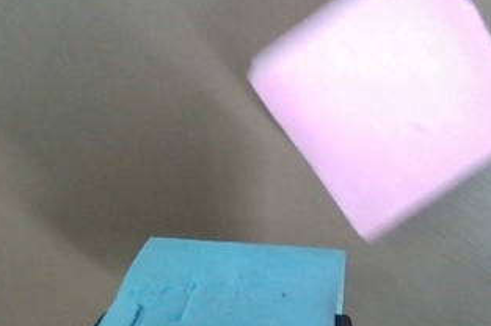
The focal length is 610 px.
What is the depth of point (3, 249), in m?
0.250
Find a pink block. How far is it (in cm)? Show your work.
Position in the image: (391, 88)
Edge pixels: (303, 153), (487, 30)
Span in the image = √((487 − 303)² + (153 − 30)²) = 221 px
Physical span ≈ 6.1 cm
Depth = focal length × physical span / span in the image = 610 × 6.1 / 221 = 16.8 cm
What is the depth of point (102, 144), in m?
0.239
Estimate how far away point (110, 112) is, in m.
0.236
